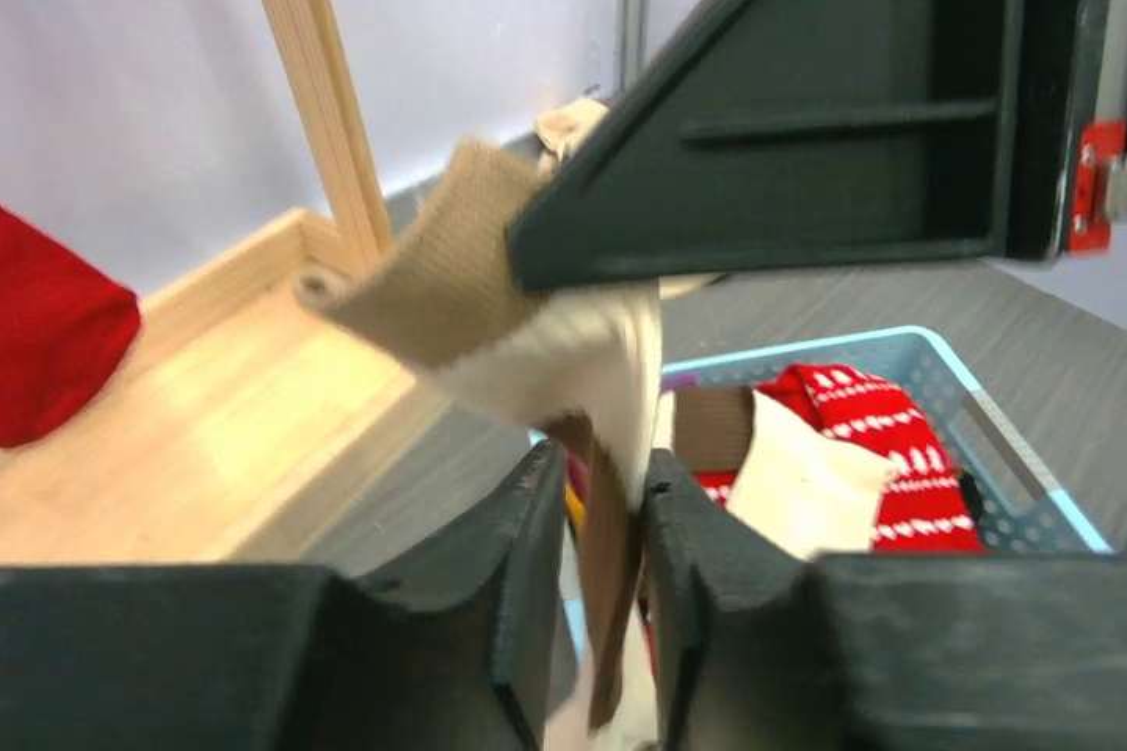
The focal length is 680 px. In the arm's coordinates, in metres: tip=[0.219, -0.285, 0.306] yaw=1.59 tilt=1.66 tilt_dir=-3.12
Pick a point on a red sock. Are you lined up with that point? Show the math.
Red sock: pixel (43, 315)
Going straight down, the gripper lands at: (601, 459)
Gap right in the picture ≈ -0.217 m
Gap up in the picture ≈ 0.109 m
Picture right, in the arm's axes = (cos(yaw), sin(yaw)) = (cos(1.59), sin(1.59)) = (-0.019, 1.000)
Picture up, in the arm's axes = (-sin(yaw), cos(yaw)) = (-1.000, -0.019)
Move = gap right * picture right + gap up * picture up = -0.217 * (-0.019, 1.000) + 0.109 * (-1.000, -0.019) = (-0.105, -0.219) m
Goal = tip + move = (0.219, -0.285) + (-0.105, -0.219) = (0.114, -0.504) m
Length of the move = sqrt((-0.105)^2 + (-0.219)^2) = 0.243 m
Lined up (within 0.02 m)? 0.243 >= 0.02, so no
